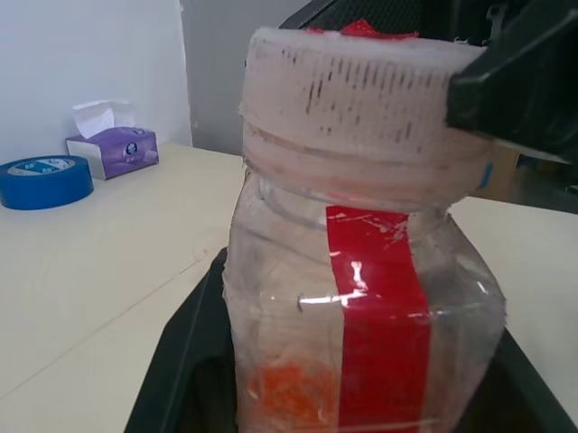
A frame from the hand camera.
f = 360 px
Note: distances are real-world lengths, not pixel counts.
**Question:** Between the spot at pixel (51,366) and the spot at pixel (135,178), what's the distance? Don't use digits.
**Answer:** forty centimetres

**Question:** How far are the spot at pixel (263,419) and the spot at pixel (43,184) from each other? Don't use digits.
**Answer:** fifty-three centimetres

**Question:** checking depth order, the spot at pixel (135,178) or the spot at pixel (51,366) nearer the camera?
**Answer:** the spot at pixel (51,366)

**Question:** distance the spot at pixel (51,352) and the spot at pixel (170,33)
Don't use digits.
**Answer:** sixty-nine centimetres

